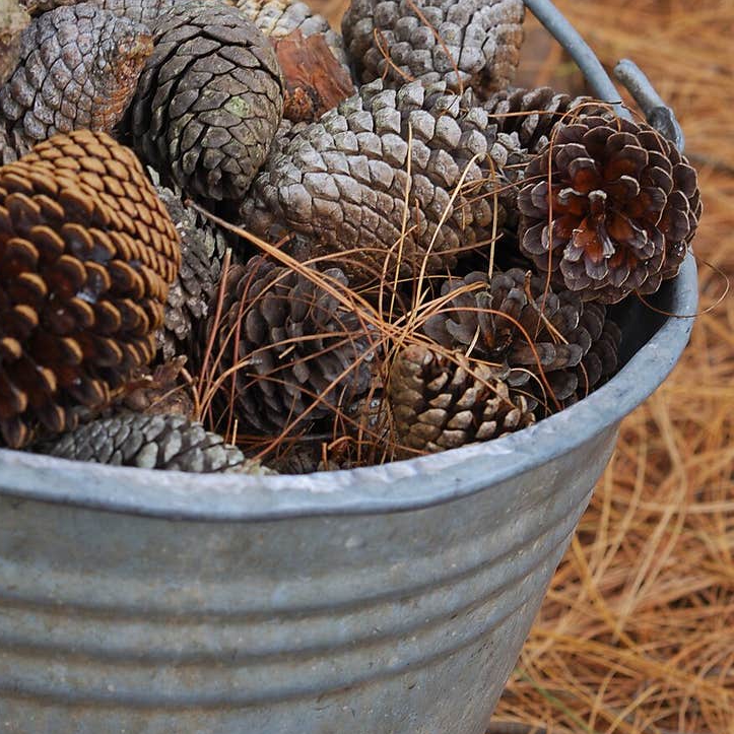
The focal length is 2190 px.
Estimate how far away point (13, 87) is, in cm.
68.6
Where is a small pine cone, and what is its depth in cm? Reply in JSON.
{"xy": [34, 294], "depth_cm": 60.7}
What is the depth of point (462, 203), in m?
0.707
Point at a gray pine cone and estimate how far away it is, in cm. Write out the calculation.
Location: (379, 184)
Edge pixels: (241, 212), (516, 150)
Apparent size = √((516 − 241)² + (212 − 150)²) = 282 px
Actual size ≈ 9.2 cm
Distance from the camera = focal length × actual size / apparent size = 2190 × 9.2 / 282 = 71.4 cm
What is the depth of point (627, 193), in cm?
69.3
